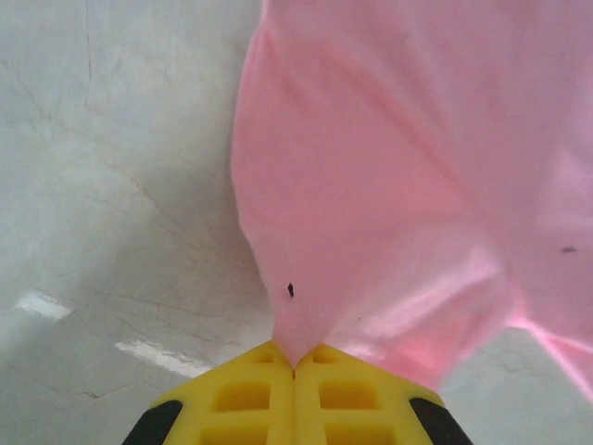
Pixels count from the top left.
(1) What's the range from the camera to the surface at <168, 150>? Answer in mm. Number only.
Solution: 151
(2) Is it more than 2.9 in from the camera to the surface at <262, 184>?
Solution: yes
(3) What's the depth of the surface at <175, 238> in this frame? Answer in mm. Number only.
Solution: 154
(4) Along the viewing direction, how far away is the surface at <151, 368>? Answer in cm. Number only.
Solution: 15.5
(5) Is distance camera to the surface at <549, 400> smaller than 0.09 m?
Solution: no
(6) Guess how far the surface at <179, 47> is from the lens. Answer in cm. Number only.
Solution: 14.9
